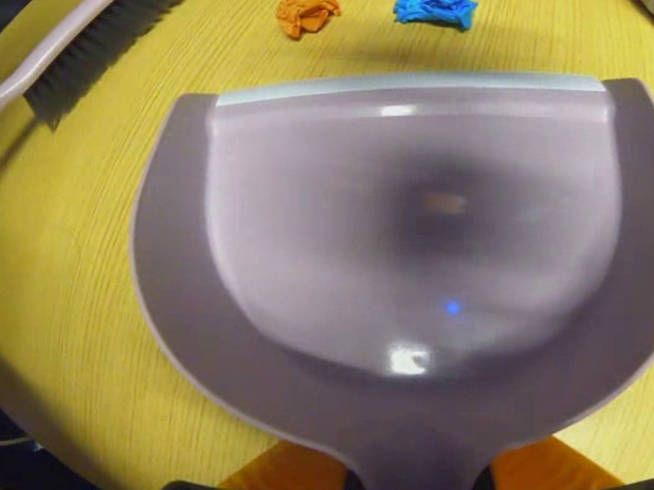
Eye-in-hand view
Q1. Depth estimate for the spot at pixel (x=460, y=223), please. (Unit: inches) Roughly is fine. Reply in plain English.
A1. From where the picture was taken, the spot at pixel (x=460, y=223) is about 6 inches away.

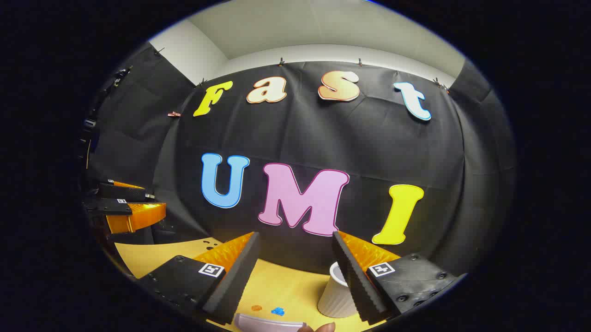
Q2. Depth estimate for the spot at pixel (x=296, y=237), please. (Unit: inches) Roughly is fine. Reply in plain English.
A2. From where the picture was taken, the spot at pixel (x=296, y=237) is about 24 inches away.

